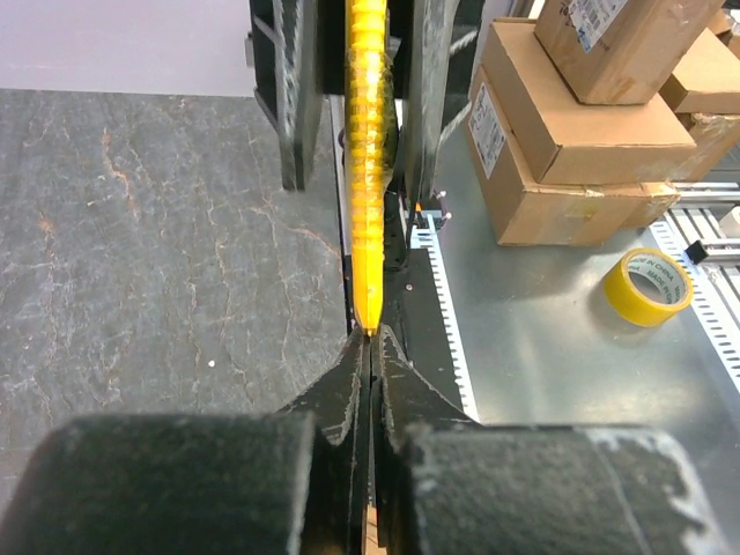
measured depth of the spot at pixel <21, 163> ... 24.1 inches
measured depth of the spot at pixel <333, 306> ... 21.6 inches
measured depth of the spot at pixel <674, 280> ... 23.5 inches
